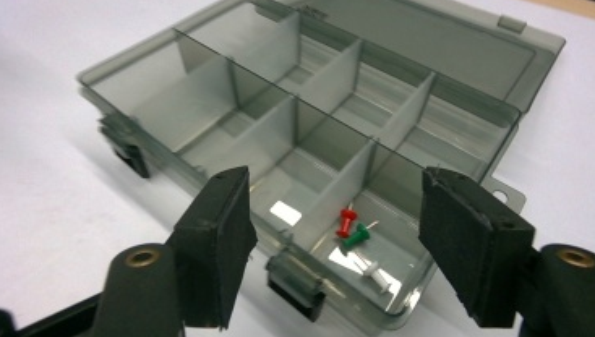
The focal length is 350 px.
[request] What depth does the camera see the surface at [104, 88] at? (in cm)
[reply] 19.7 cm
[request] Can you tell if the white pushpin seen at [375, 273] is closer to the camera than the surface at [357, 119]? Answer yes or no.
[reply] Yes
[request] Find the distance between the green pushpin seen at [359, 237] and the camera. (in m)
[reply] 0.172 m
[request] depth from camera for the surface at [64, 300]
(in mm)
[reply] 159 mm
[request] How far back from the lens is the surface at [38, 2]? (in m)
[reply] 0.314 m
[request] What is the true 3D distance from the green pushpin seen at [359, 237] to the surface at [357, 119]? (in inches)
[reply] 3.3 in
